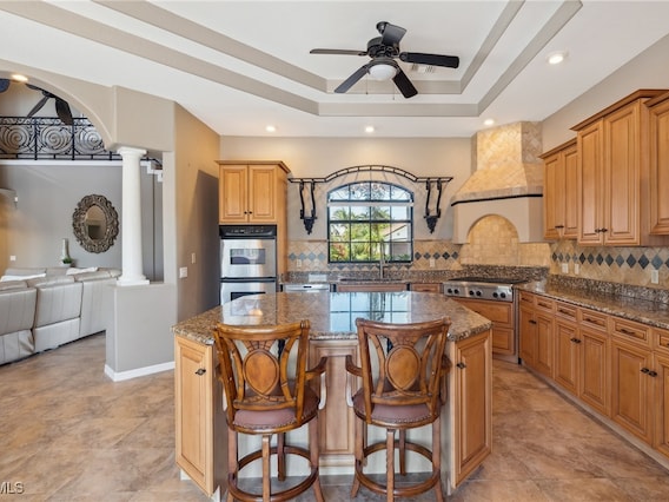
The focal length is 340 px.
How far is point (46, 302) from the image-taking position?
14.2 ft

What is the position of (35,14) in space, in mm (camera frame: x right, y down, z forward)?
(-2172, -1715, 2390)

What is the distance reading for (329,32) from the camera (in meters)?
3.06

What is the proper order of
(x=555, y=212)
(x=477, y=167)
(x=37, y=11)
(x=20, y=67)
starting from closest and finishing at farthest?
1. (x=37, y=11)
2. (x=20, y=67)
3. (x=555, y=212)
4. (x=477, y=167)

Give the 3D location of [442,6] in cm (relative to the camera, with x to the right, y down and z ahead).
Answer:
(85, -195, 277)

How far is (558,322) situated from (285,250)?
11.2 feet

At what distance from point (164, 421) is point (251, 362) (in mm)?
1814

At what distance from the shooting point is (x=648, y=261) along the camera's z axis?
301 cm

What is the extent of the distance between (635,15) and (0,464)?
533 centimetres

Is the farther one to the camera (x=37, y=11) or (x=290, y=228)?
(x=290, y=228)

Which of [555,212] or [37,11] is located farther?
[555,212]

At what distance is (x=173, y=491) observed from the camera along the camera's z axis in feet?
6.44

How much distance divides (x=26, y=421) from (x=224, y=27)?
3.72m

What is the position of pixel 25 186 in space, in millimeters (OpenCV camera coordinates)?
(-7162, -1482, 7601)

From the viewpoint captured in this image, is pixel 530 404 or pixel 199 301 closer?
pixel 530 404

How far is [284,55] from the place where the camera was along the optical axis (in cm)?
344

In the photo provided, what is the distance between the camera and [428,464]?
7.26 ft

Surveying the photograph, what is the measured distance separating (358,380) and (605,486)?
158 cm

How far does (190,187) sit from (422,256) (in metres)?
3.46

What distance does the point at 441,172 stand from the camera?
532cm

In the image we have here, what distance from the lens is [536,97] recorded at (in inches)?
152

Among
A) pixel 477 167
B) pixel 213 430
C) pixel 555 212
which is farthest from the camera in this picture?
pixel 477 167

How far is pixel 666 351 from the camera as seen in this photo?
2.19 m
